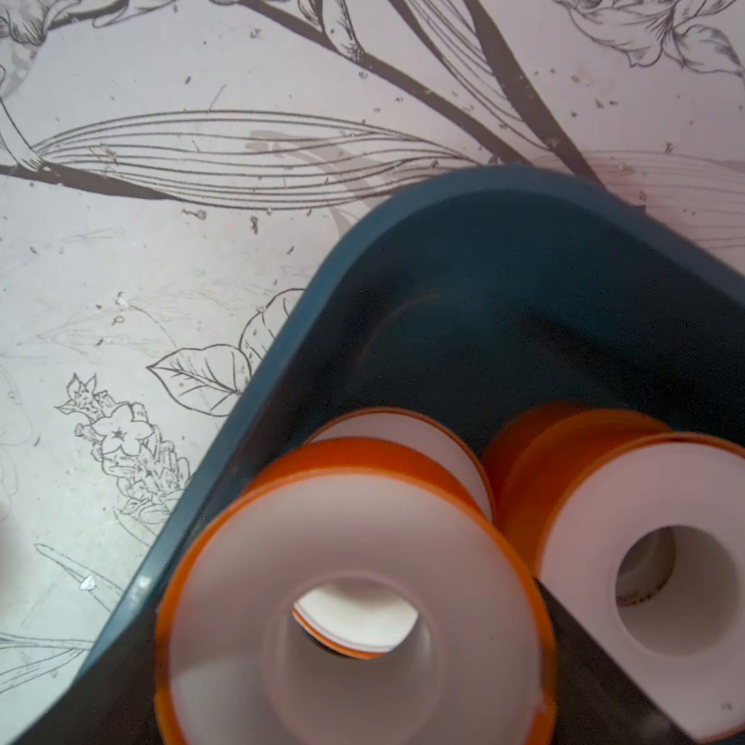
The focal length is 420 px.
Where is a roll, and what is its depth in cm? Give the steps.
Position in the image: (214, 668)
Edge pixels: (166, 591), (537, 591)
Size in the image = 537 - 166 = 371 px
Real size ≈ 5.9 cm
Depth = focal length × real size / size in the image = 420 × 5.9 / 371 = 6.7 cm
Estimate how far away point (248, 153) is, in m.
0.161
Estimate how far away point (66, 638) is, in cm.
16.1
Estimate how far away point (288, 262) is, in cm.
16.1
